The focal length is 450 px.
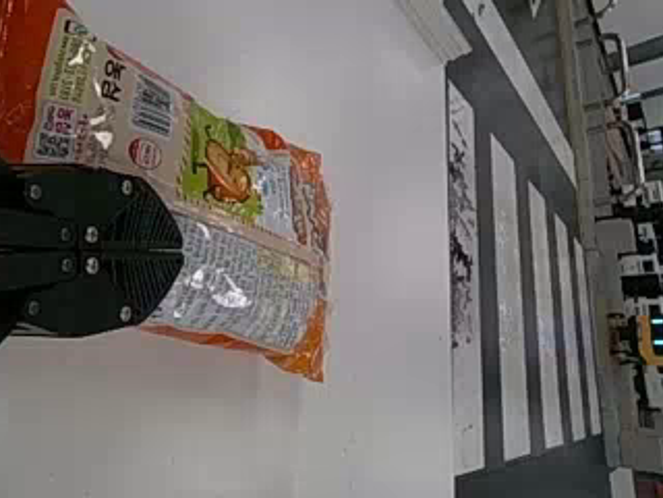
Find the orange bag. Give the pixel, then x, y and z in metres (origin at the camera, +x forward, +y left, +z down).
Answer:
[260,281], at (0.249, 0.040, 0.018)

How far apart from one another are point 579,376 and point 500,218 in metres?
2.429

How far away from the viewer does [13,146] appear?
0.172m

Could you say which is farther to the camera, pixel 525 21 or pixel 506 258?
pixel 525 21

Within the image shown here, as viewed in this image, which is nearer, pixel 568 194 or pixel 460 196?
pixel 460 196

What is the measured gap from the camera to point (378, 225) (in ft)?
1.574

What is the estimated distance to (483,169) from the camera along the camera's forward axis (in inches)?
122.89

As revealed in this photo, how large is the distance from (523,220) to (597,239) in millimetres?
2930

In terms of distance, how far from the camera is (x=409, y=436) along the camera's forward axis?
47.4 centimetres

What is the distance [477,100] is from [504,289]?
52.96 inches

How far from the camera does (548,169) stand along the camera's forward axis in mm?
4742

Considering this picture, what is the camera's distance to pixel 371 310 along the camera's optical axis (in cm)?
45.1

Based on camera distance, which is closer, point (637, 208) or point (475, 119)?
point (475, 119)

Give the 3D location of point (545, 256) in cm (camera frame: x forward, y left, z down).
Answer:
(420.5, -198.4, 6.7)

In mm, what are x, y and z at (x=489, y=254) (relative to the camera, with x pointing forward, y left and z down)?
(3002, -1046, 34)

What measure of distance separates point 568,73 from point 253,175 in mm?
7449

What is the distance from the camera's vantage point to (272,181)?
0.269 metres

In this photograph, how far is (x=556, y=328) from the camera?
4.171m
